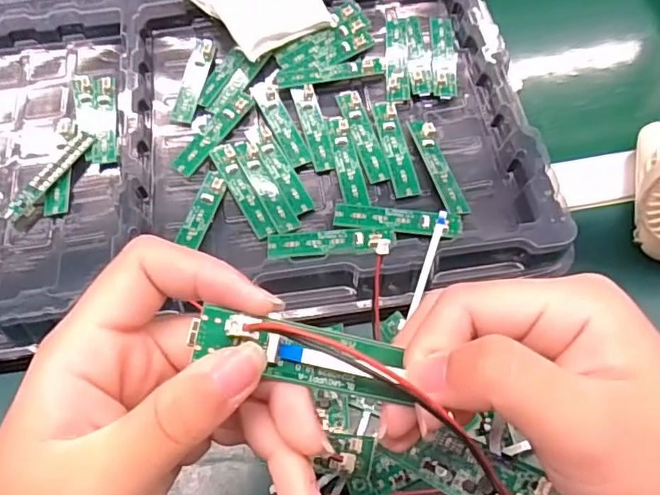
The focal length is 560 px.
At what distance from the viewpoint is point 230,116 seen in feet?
1.387

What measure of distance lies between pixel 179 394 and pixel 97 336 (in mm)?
28

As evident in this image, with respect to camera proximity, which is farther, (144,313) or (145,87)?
(145,87)

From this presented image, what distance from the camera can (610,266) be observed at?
42.1 cm

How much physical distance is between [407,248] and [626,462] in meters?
0.218

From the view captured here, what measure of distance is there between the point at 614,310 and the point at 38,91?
44.3 cm

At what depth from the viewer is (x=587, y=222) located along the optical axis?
422mm

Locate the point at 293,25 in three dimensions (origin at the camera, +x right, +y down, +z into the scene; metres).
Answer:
(-0.030, -0.179, 0.450)

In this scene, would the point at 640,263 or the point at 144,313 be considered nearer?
the point at 144,313

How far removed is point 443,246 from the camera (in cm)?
34.7

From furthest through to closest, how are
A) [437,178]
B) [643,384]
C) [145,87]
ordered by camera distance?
[145,87] > [437,178] > [643,384]

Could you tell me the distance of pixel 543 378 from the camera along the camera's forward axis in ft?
0.466

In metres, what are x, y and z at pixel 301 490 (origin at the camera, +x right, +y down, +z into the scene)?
(-0.008, 0.069, 0.160)

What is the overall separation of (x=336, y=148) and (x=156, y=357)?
0.892 ft

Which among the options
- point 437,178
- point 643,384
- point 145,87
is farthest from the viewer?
point 145,87

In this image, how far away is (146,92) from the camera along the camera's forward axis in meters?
0.429

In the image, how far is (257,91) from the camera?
436 mm

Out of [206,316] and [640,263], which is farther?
[640,263]

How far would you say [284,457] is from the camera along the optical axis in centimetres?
16.4

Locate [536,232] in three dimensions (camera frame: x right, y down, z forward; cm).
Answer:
(12.5, -0.9, 34.7)

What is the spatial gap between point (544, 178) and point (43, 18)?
1.332 feet

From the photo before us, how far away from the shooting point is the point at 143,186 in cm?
38.6

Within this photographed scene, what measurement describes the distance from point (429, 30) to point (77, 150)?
0.951 ft
